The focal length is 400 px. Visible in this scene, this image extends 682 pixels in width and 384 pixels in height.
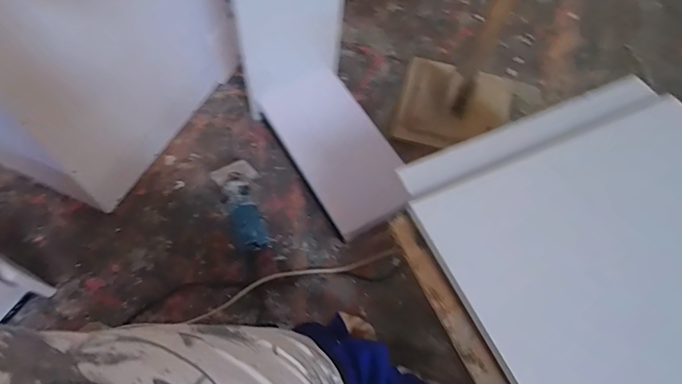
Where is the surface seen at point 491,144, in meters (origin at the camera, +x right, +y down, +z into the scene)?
(0.237, -0.075, 0.639)

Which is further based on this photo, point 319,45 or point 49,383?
point 319,45

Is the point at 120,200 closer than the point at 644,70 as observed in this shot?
Yes

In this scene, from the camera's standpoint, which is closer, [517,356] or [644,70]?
[517,356]

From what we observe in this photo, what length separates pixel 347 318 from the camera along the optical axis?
61.9 centimetres

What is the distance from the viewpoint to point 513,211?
80.5 cm

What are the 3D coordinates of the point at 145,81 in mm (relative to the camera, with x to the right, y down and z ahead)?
(-521, -294, 1078)

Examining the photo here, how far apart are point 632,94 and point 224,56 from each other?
101.2cm

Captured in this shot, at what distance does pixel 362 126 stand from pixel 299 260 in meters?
0.422

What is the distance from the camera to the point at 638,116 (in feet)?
2.181

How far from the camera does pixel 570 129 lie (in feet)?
2.126

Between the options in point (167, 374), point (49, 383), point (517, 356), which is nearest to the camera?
point (49, 383)

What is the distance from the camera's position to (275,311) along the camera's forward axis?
913 mm

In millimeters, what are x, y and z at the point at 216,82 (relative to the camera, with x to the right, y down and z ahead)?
(-378, -331, 1228)

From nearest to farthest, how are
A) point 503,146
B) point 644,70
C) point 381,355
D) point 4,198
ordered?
point 381,355
point 503,146
point 4,198
point 644,70

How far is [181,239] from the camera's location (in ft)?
3.294

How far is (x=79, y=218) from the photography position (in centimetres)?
102.0

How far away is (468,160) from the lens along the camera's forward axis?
62.0 cm

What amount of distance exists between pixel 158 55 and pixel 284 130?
1.249 feet

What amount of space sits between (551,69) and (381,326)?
100.7 centimetres

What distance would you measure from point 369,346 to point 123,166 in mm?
868

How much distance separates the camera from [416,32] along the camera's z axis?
146.0 centimetres

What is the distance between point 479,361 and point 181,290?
692mm
